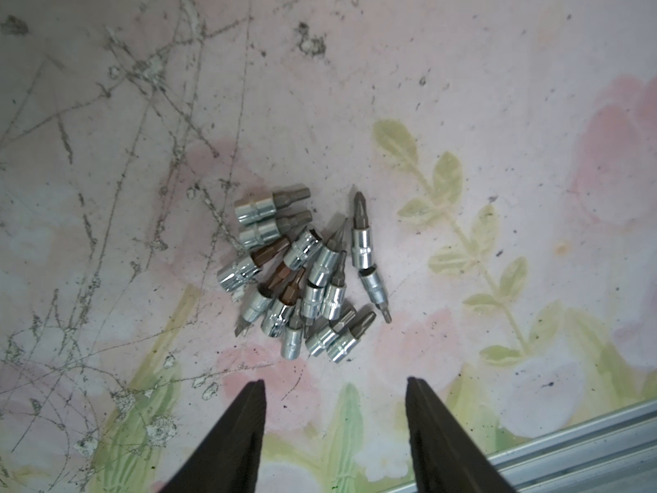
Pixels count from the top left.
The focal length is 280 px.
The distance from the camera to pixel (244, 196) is 13.0 centimeters.
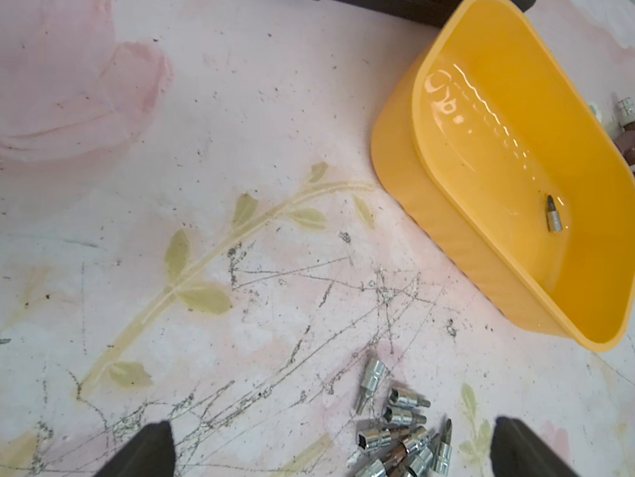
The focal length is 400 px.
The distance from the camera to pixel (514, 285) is 27.0 centimeters.
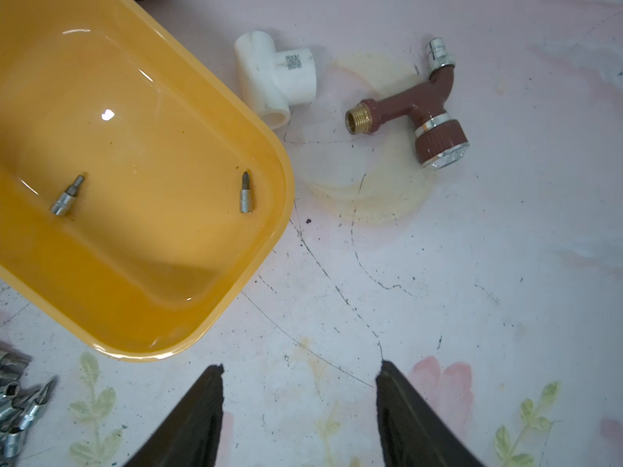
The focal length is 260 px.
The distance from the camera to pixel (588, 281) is 29.0 centimeters.
